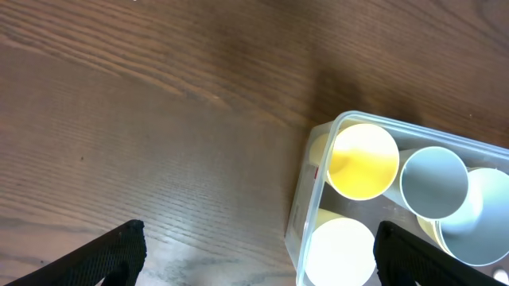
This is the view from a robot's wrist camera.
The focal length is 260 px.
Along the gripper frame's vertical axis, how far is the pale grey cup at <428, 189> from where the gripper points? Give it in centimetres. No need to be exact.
11 centimetres down

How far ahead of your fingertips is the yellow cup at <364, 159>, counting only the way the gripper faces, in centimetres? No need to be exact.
~19 centimetres

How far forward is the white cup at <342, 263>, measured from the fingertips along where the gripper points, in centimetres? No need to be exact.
~10 centimetres

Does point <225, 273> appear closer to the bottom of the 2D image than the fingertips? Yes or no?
yes

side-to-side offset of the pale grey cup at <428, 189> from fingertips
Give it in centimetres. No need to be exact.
20 centimetres right

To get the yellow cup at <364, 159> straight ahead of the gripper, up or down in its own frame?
down

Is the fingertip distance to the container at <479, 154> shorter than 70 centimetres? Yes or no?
yes

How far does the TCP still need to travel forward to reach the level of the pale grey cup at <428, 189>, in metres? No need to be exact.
~0.17 metres

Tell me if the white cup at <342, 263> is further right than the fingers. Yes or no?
yes

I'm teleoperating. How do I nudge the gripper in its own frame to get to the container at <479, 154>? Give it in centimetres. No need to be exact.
24 centimetres right; 6 centimetres down; 17 centimetres forward

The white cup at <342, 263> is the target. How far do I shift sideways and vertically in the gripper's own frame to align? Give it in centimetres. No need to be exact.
8 centimetres right; 14 centimetres down

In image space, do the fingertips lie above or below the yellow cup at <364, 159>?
below

